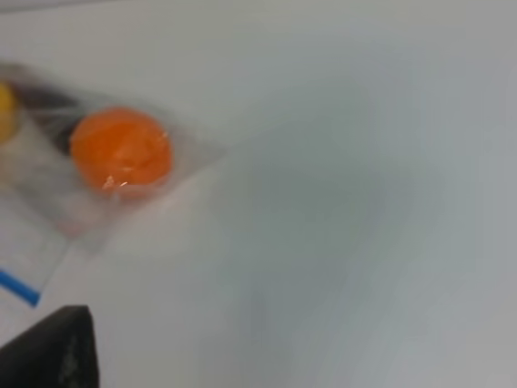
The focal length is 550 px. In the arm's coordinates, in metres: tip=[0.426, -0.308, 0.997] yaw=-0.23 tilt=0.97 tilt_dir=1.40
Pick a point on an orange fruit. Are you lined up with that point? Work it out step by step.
Orange fruit: pixel (121, 150)
Where the gripper would land if it went straight down: below the picture
Offset right in the picture ≈ -0.155 m
Offset up in the picture ≈ 0.231 m
Picture right, in the arm's axes = (cos(yaw), sin(yaw)) = (cos(-0.23), sin(-0.23)) = (0.974, -0.228)
Picture up, in the arm's axes = (-sin(yaw), cos(yaw)) = (0.228, 0.974)
Move = offset right × picture right + offset up × picture up = -0.155 × (0.974, -0.228) + 0.231 × (0.228, 0.974) = (-0.098, 0.260) m
Target = tip + move = (0.426, -0.308) + (-0.098, 0.260) = (0.328, -0.048) m
Length of the move = √((-0.098)² + 0.260²) = 0.278 m
Lined up (within 0.02 m)? 0.278 ≥ 0.02, so no
